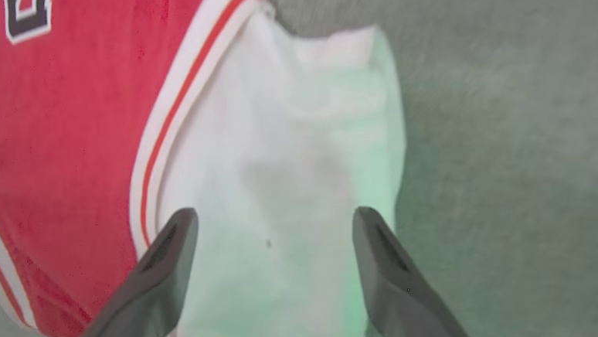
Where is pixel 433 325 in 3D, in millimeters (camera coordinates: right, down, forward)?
(25, 29, 74)

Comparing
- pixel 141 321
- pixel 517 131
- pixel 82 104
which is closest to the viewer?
pixel 141 321

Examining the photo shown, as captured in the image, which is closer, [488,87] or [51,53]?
[488,87]

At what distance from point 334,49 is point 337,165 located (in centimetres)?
4.0

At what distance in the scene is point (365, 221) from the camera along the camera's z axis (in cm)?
10.4

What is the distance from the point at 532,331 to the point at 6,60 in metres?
0.234

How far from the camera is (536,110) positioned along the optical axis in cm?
12.5

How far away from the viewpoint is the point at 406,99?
132mm

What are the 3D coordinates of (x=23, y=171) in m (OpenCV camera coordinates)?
(-0.120, 0.002, 0.155)

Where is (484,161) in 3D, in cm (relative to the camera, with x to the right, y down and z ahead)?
(6.0, -0.2, 13.0)

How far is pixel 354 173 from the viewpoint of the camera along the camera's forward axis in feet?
0.437

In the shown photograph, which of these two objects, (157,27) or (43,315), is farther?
(43,315)

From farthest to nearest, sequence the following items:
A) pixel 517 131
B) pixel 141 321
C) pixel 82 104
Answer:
pixel 82 104 > pixel 517 131 > pixel 141 321

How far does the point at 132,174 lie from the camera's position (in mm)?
150

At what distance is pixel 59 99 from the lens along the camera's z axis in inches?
6.05

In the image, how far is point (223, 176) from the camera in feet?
0.464

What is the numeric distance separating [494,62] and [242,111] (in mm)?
86

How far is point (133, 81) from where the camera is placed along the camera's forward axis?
14.9cm

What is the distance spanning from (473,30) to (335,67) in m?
0.045

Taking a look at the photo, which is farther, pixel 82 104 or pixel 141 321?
pixel 82 104

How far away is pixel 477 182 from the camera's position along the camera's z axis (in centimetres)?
13.1

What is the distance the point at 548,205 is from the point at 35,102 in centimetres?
19.9

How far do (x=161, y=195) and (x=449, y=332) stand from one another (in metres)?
0.110
